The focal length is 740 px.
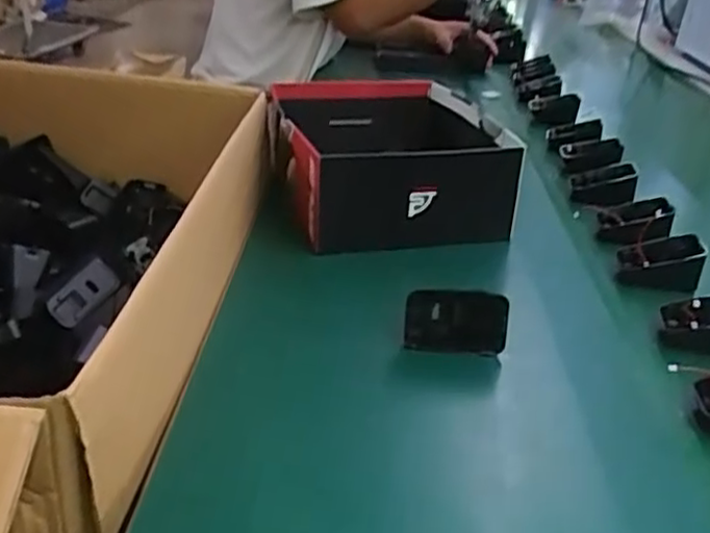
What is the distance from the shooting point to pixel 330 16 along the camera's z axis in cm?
124.6

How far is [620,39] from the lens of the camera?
206.4cm

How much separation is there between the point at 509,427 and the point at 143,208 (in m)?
0.459

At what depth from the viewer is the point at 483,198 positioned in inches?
26.13

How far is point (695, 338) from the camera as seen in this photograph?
54.9 centimetres

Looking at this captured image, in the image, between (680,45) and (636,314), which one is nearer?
(636,314)

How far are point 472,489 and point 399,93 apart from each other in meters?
0.536

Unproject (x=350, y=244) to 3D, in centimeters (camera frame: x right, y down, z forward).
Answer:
(-0.4, -2.0, 66.9)

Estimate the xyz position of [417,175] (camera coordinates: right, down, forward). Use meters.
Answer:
(0.054, -0.077, 0.625)

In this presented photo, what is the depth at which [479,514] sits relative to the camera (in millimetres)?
387

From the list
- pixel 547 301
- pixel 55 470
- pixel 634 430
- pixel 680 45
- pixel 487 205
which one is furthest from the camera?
pixel 680 45

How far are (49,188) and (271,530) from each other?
0.501 m

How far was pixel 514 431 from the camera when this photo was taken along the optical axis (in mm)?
442

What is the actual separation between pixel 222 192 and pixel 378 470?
12.41 inches

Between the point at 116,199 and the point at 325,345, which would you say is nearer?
the point at 325,345

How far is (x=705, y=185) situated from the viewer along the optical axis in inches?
61.30

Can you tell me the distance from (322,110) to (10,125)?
45.3cm

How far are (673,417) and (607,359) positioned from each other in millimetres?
57

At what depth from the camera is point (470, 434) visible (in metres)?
0.445

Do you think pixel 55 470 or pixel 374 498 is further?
pixel 374 498

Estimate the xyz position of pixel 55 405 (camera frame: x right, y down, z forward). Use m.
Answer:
(-0.136, 0.063, 0.335)

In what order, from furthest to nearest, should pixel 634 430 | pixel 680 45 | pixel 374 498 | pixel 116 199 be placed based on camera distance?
pixel 680 45 → pixel 116 199 → pixel 634 430 → pixel 374 498

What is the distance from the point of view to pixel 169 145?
0.834 meters
